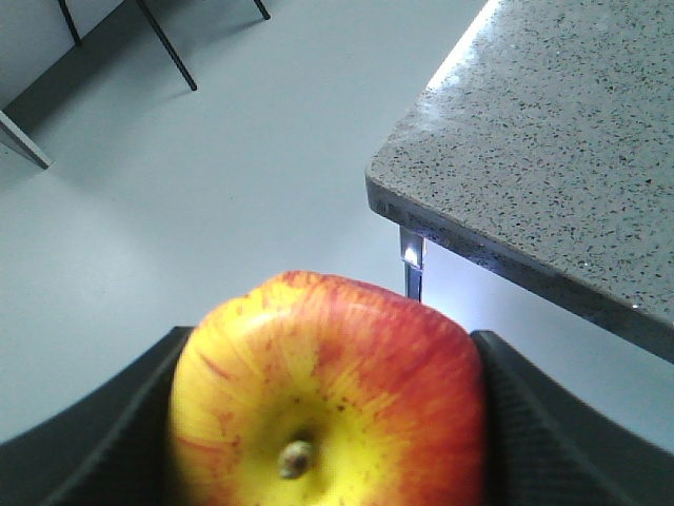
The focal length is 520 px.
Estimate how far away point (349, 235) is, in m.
1.282
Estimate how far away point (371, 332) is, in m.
0.094
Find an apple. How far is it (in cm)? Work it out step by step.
Location: (323, 390)
Edges: (172, 388), (482, 388)
Span in pixels = 482 - 172 = 310 px
Actual span ~ 5.8 cm
Depth = focal length * actual span / span in pixels = 520 * 5.8 / 310 = 9.7 cm
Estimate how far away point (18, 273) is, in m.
1.361
